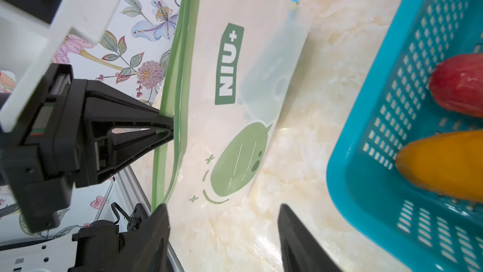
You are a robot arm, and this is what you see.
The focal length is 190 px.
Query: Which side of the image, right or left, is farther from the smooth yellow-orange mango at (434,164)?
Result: left
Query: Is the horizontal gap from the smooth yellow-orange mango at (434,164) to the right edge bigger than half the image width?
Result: no
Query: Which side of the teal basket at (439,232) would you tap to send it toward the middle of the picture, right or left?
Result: right
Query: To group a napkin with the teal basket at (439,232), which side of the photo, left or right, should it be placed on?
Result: right
